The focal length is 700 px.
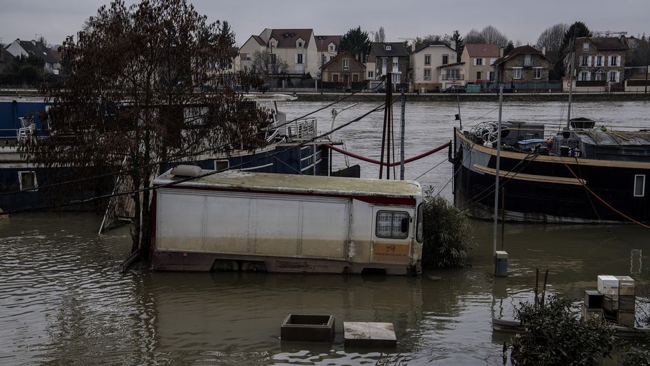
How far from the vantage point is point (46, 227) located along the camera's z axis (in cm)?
2239

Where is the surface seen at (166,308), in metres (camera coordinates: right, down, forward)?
(-3.11, 2.46, 13.77)

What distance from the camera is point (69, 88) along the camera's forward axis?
651 inches

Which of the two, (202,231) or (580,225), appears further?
(580,225)

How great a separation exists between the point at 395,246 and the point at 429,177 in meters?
20.7

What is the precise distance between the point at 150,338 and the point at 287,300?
10.1 ft

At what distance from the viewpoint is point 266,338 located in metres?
12.0

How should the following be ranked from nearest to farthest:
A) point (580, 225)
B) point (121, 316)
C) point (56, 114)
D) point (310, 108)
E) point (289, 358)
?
point (289, 358), point (121, 316), point (56, 114), point (580, 225), point (310, 108)

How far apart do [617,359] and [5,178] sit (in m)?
20.9

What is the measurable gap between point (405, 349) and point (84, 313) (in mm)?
6271

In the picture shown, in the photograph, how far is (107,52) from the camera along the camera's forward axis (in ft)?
53.3

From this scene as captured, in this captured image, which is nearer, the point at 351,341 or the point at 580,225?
the point at 351,341

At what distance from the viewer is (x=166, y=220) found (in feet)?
50.7

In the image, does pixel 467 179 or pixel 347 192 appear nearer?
pixel 347 192

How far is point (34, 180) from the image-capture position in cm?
2425

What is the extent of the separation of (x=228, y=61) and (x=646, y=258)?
493 inches

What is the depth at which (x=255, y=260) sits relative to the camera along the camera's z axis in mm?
15750

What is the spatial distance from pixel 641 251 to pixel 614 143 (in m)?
6.02

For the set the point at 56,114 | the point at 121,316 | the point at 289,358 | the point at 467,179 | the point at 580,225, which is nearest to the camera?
the point at 289,358

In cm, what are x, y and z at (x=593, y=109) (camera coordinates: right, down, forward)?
(2991, -820, 7812)

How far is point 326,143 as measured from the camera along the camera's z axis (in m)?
26.2

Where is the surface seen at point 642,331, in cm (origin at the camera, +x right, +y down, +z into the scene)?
(510, 238, 1127)

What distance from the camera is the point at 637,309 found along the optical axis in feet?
43.7
